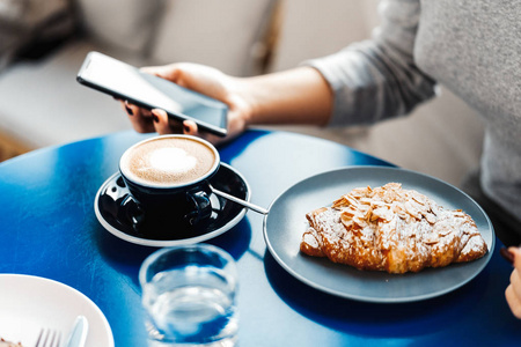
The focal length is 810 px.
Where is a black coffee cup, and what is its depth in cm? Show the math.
Pixel: (168, 181)
Edge pixels: (120, 216), (213, 146)
Span in the image = √((213 - 120)² + (216 - 146)²) = 116 px
Physical span ≈ 10.2 cm
Distance from the camera = focal length × physical span / span in the image = 810 × 10.2 / 116 = 71.2 cm
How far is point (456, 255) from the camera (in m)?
0.653
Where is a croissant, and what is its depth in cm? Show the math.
Pixel: (390, 231)
Edge pixels: (309, 227), (481, 236)
Span in the image = √((481 - 309)² + (236 - 227)²) = 172 px
Physical span ≈ 14.0 cm
Distance from the camera = focal length × physical span / span in the image = 810 × 14.0 / 172 = 65.9 cm
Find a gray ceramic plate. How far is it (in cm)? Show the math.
Pixel: (352, 278)
Edge pixels: (264, 224), (491, 252)
Span in the image = √((491 - 264)² + (252 - 224)²) = 229 px
Physical span ≈ 19.1 cm
Distance from the camera = focal length × physical span / span in the image = 810 × 19.1 / 229 = 67.6 cm
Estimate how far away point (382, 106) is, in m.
0.963
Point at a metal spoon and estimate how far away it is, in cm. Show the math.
Pixel: (239, 200)
Edge pixels: (210, 187), (268, 212)
Span in the image = √((268 - 210)² + (212 - 187)²) = 63 px
Physical span ≈ 5.5 cm
Distance from the camera = focal length × physical span / span in the image = 810 × 5.5 / 63 = 70.7 cm
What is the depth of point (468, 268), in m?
0.648
